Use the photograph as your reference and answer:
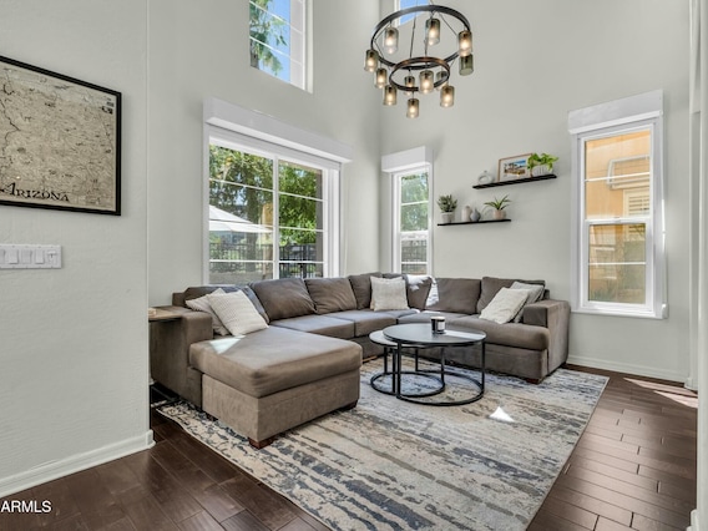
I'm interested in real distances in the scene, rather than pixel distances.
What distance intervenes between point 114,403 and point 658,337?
4452 mm

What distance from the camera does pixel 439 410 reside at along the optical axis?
2.78 metres

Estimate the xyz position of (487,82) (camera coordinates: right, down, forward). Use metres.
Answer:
(1.65, -2.25, 4.72)

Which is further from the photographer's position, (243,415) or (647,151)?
(647,151)

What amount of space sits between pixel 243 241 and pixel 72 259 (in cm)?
228

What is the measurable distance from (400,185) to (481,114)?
1.49 meters

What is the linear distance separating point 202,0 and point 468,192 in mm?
3560

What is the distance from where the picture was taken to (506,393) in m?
3.15

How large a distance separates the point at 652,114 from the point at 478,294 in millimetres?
2415

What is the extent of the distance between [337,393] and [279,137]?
299 cm

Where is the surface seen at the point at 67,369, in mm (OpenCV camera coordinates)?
(-1503, 547, 2055)

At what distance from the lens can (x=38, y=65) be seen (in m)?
1.95

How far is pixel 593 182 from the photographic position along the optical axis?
403cm

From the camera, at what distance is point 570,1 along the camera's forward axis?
411cm

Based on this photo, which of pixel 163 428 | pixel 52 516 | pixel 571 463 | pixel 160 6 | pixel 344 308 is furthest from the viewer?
pixel 344 308

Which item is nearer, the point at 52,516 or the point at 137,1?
the point at 52,516

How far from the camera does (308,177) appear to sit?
505 centimetres

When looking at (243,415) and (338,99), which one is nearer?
(243,415)

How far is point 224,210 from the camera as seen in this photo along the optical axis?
4.16 m

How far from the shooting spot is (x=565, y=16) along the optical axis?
4145 millimetres

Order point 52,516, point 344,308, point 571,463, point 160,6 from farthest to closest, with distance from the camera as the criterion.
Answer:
1. point 344,308
2. point 160,6
3. point 571,463
4. point 52,516

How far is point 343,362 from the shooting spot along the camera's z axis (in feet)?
8.73

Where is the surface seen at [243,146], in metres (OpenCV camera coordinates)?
(-1.21, -1.31, 4.26)
